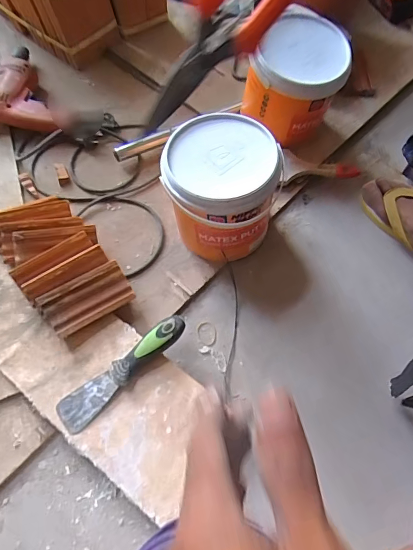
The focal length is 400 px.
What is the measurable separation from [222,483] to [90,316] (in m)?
0.437

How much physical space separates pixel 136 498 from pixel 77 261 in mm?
299

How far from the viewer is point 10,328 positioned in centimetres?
58.3

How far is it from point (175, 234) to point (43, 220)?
19.7 cm

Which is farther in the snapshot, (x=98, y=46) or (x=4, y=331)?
(x=98, y=46)

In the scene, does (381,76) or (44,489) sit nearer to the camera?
(44,489)

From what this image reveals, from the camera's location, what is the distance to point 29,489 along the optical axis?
522 mm

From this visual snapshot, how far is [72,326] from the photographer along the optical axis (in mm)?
556

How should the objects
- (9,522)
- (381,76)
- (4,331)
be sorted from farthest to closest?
(381,76) > (4,331) > (9,522)

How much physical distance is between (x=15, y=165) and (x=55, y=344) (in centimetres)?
33.4

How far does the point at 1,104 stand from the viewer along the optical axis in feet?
2.334

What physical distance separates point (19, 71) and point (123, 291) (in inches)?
19.52

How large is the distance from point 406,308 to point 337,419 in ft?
0.614

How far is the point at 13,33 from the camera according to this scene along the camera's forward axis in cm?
87.6

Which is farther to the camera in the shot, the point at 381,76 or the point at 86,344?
the point at 381,76

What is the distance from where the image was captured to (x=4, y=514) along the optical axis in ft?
1.683

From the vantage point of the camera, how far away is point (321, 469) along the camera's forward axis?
0.514 m

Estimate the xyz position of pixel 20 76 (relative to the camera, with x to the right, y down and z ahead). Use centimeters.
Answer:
(-34.3, -36.9, 74.1)

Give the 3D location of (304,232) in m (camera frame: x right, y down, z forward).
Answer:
(0.163, -0.071, 0.654)

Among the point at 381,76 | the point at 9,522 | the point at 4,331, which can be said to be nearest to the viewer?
the point at 9,522

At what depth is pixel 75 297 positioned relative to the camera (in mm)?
558

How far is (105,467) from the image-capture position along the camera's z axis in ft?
1.653

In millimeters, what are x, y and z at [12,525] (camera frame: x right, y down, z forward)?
(-219, 283, 509)
